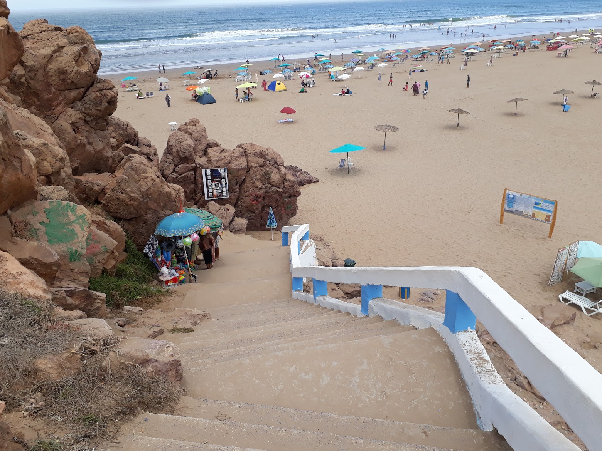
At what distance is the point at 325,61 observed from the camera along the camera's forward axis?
159 feet

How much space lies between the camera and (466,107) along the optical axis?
1127 inches

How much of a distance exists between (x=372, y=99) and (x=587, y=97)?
14068 millimetres

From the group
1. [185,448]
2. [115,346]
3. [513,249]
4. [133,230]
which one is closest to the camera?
[185,448]

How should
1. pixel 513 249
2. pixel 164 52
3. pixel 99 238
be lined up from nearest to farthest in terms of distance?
pixel 99 238 → pixel 513 249 → pixel 164 52

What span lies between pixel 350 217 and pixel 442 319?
12308 millimetres

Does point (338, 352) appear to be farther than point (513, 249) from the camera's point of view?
No

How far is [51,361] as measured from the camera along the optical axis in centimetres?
272

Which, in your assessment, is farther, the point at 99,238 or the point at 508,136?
the point at 508,136

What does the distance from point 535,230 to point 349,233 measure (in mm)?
5938

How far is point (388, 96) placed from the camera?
3290 cm

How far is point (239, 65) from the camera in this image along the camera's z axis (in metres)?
50.2

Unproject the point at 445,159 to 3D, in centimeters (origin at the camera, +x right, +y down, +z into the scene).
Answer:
(682, -314, 2059)

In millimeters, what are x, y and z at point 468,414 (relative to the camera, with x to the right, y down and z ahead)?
(979, 1107, 2547)

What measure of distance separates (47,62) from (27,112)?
69.7 inches

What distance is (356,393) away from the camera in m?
2.85

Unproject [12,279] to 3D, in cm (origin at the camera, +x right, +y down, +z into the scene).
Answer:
(-246, 46, 375)

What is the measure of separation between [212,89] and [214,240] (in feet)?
99.8

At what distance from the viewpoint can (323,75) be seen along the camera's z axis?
1707 inches

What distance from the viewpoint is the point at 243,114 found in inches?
1158

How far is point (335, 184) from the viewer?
60.9 feet

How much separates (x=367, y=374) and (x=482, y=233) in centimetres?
1216

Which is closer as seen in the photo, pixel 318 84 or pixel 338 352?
pixel 338 352
